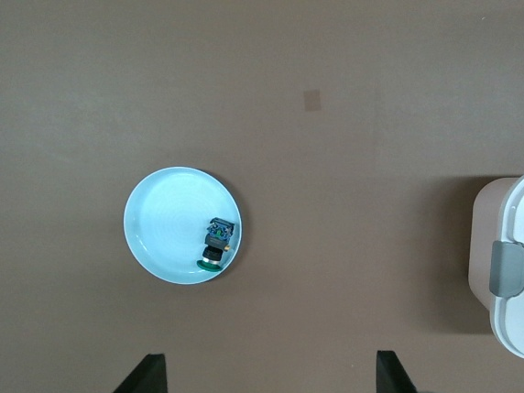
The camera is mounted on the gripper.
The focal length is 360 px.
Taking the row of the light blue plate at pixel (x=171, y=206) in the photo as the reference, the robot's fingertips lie below it.
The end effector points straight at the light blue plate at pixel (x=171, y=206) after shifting 18.7 centimeters left and 5.5 centimeters up.
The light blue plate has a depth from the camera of 55.9 centimeters.
